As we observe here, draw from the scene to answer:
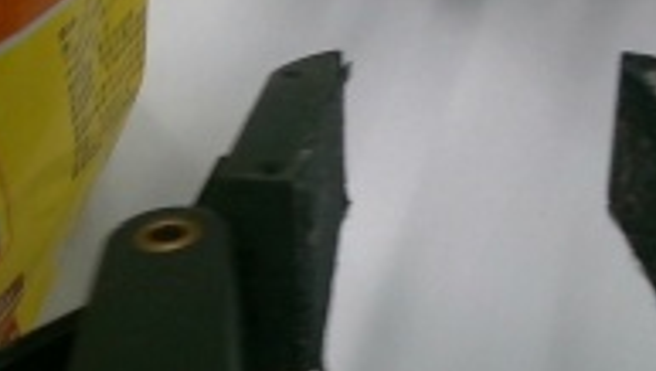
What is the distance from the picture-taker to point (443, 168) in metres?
0.21

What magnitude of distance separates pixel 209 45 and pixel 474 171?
8.6cm

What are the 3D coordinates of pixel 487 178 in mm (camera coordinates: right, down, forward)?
(47, -2, 216)

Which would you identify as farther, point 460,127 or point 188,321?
point 460,127

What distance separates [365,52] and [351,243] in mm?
62

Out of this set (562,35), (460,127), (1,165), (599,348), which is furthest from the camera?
(562,35)

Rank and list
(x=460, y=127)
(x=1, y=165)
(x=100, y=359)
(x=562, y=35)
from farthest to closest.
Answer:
(x=562, y=35) > (x=460, y=127) > (x=1, y=165) > (x=100, y=359)

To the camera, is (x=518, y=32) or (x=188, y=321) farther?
(x=518, y=32)

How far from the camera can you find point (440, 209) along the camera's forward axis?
20.9 cm

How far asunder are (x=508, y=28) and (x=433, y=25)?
27 mm

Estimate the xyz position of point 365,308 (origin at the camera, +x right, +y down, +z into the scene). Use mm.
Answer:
(10, 31, 194)

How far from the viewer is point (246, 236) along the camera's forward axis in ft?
0.26

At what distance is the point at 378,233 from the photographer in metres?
0.20

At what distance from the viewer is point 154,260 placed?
0.07m

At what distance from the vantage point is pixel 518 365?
7.65 inches

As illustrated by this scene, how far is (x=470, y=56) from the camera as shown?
0.765 feet

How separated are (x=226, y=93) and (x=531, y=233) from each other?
9.6 centimetres

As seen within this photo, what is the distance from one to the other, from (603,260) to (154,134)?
131mm

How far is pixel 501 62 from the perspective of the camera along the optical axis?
234 millimetres

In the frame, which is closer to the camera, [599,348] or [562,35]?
[599,348]

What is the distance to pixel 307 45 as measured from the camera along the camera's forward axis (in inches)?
8.83

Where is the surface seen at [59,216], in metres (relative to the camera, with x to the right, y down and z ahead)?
(-0.051, 0.005, 0.149)
